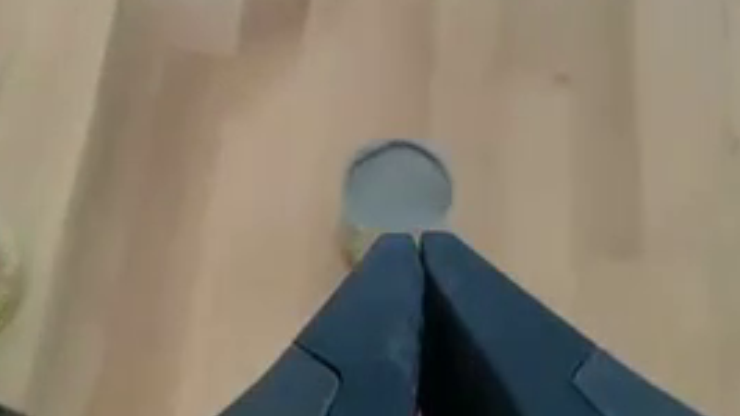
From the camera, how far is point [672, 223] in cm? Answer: 59.5 cm
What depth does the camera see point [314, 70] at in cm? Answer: 62.5 cm
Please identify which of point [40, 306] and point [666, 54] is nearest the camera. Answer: point [40, 306]
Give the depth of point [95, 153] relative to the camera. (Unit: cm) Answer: 59.4 cm
